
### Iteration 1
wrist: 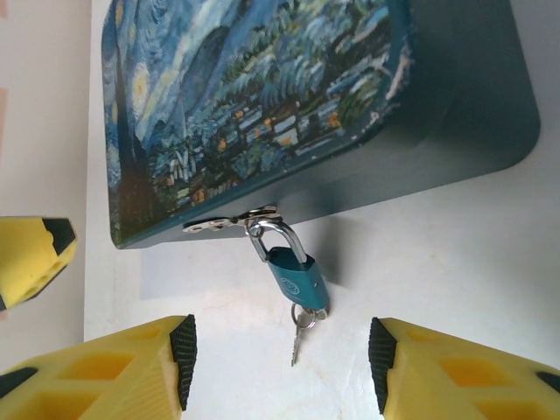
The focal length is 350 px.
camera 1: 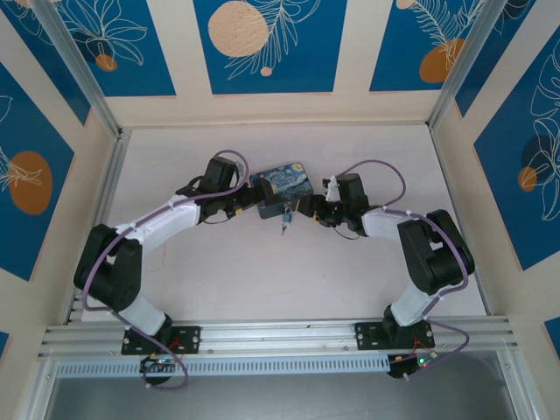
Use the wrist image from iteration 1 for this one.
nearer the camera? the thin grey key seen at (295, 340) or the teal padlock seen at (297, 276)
the teal padlock
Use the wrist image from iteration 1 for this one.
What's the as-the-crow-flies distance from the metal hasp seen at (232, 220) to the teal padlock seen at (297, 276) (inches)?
1.4 inches

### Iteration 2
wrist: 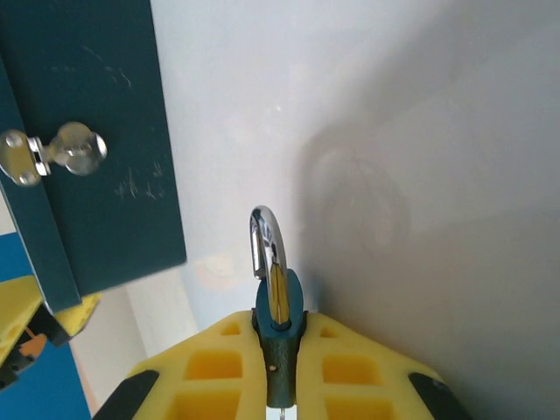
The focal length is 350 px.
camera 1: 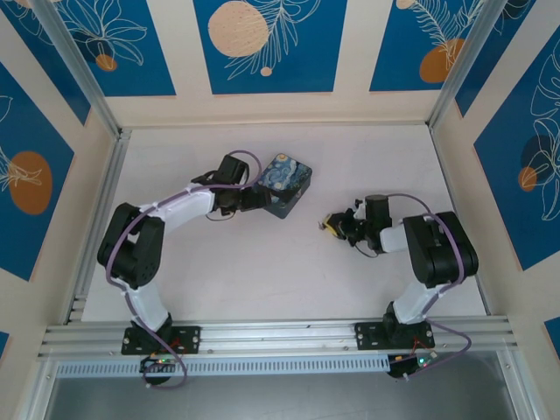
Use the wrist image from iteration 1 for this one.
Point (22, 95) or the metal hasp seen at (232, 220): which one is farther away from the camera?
point (22, 95)
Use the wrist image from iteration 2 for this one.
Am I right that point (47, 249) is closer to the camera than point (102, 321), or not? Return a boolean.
true
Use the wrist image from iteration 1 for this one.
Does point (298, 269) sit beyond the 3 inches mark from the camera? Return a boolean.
true
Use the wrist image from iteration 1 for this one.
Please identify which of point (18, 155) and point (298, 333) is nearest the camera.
point (298, 333)
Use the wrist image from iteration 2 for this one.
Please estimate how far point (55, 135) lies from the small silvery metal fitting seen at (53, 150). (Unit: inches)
0.3 inches
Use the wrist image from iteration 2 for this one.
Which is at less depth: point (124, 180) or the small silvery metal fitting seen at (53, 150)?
the small silvery metal fitting seen at (53, 150)
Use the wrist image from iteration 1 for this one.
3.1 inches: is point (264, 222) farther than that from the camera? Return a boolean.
true
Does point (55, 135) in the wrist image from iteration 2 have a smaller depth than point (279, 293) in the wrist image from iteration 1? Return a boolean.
true
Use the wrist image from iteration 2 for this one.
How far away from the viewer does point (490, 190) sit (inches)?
2.0 inches
